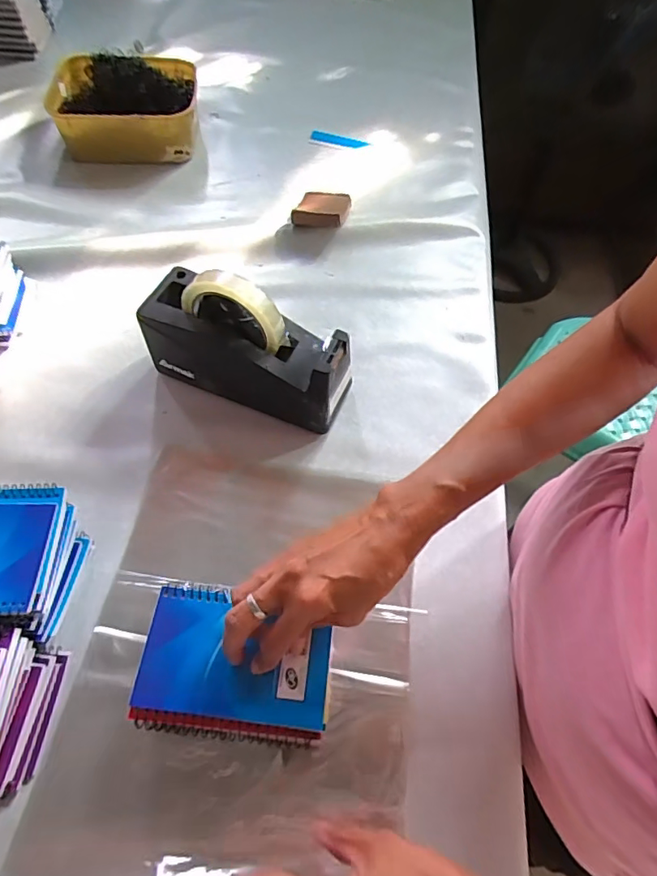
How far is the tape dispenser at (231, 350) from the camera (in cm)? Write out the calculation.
Edge pixels: (140, 305), (349, 387)
Physical size ≈ 22.3 cm
Size in pixels = √((349 − 140)² + (387 − 305)²) = 225 px
Focal length ≈ 500 px
Depth = focal length × physical size / size in pixels = 500 × 22.3 / 225 = 49.6 cm
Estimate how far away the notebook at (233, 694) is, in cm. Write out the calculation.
Edge pixels: (139, 660), (328, 680)
Physical size ≈ 13.6 cm
Size in pixels = √((328 − 139)² + (680 − 660)²) = 190 px
Depth = focal length × physical size / size in pixels = 500 × 13.6 / 190 = 35.8 cm
